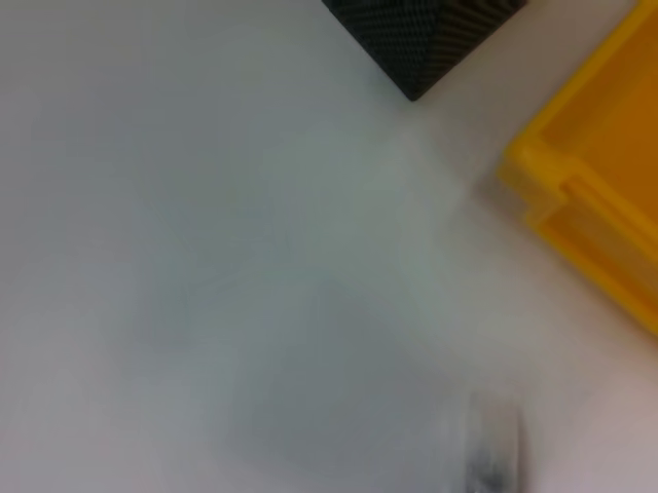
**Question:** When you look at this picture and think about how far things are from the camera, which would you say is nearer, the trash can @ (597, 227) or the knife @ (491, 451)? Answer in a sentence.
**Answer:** The trash can is nearer the lens.

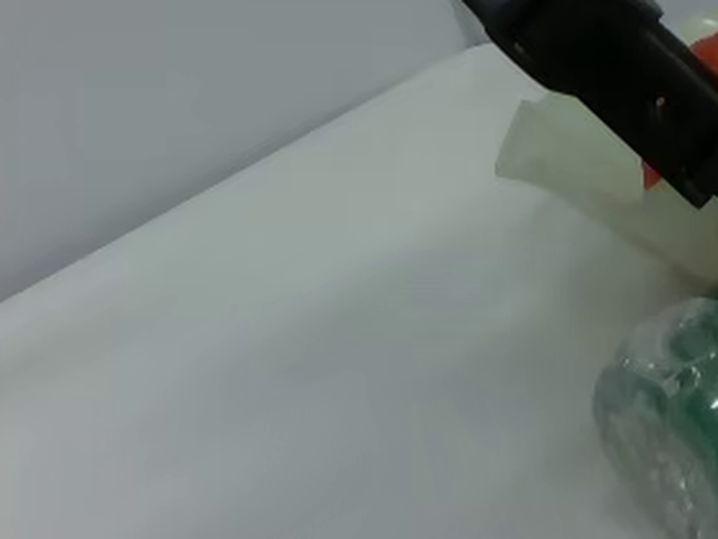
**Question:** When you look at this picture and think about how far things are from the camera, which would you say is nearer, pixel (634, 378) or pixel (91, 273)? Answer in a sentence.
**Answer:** Pixel (634, 378) is nearer the lens.

